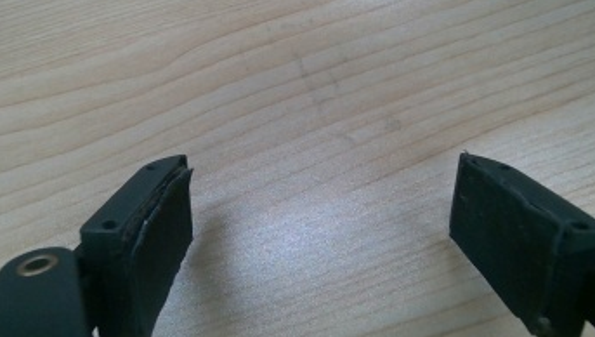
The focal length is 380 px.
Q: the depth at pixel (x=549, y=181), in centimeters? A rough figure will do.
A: Approx. 12 centimeters.
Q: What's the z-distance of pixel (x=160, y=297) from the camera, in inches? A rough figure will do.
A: Approx. 3 inches.
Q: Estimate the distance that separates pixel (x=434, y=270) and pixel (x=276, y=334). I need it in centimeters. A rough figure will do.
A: Approx. 5 centimeters.
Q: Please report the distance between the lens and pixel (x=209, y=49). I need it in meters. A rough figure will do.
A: Approx. 0.14 meters.
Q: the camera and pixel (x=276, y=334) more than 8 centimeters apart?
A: Yes.
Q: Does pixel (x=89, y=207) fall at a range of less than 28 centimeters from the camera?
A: Yes.
